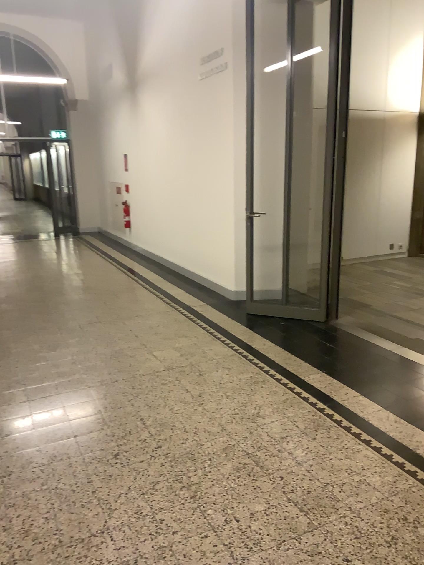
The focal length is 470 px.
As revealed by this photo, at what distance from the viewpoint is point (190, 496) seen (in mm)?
2213

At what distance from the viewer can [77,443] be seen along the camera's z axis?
8.68ft

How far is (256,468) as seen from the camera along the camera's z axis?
2.41 metres

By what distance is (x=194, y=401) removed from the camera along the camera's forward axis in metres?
3.11

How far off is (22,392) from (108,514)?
4.75ft

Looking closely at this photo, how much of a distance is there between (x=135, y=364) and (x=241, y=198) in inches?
77.7

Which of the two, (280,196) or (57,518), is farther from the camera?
(280,196)

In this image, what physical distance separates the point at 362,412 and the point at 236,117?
3.00 metres

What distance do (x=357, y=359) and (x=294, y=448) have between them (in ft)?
4.49

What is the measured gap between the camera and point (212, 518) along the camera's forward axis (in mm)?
2074

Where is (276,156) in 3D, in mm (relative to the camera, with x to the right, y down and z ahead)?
(613, -1129, 4445)

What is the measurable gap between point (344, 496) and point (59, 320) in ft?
11.0

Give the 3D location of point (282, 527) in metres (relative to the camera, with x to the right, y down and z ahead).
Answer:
(0.31, 1.08, 2.02)

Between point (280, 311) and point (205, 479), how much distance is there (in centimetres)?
271

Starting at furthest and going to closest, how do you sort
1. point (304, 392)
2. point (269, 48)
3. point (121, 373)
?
point (269, 48) → point (121, 373) → point (304, 392)

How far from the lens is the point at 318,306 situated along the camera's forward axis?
4.77 m

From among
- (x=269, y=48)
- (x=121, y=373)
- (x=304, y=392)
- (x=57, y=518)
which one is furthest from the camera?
(x=269, y=48)

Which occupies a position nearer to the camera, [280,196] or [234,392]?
[234,392]

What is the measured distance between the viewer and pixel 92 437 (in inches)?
107

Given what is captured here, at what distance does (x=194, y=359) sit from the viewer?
3766 millimetres

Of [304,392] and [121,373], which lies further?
[121,373]

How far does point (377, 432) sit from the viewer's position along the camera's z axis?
106 inches

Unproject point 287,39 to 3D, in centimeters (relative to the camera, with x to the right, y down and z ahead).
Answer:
(67, -208, 414)
